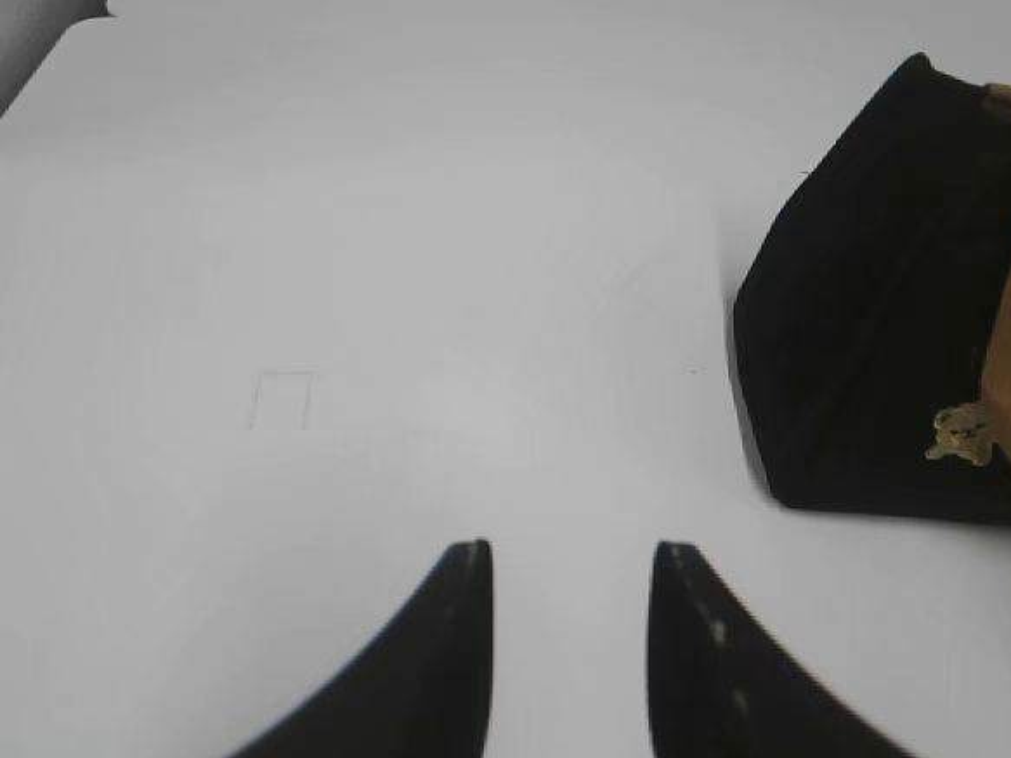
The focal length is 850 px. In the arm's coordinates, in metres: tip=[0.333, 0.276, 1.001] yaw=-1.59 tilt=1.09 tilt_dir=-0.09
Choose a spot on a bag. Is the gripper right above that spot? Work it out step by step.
Bag: at (885, 318)
Going straight down, the gripper lands: below the picture
Gap right in the picture ≈ 0.154 m
Gap up in the picture ≈ 0.209 m
Picture right, in the arm's axes = (cos(yaw), sin(yaw)) = (cos(-1.59), sin(-1.59)) = (-0.019, -1.000)
Picture up, in the arm's axes = (-sin(yaw), cos(yaw)) = (1.000, -0.019)
Move = gap right × picture right + gap up × picture up = 0.154 × (-0.019, -1.000) + 0.209 × (1.000, -0.019) = (0.206, -0.158) m
Target = tip + move = (0.333, 0.276) + (0.206, -0.158) = (0.539, 0.118) m
Distance to move = √(0.206² + (-0.158)²) = 0.260 m
Lined up (within 0.02 m)? 0.260 ≥ 0.02, so no
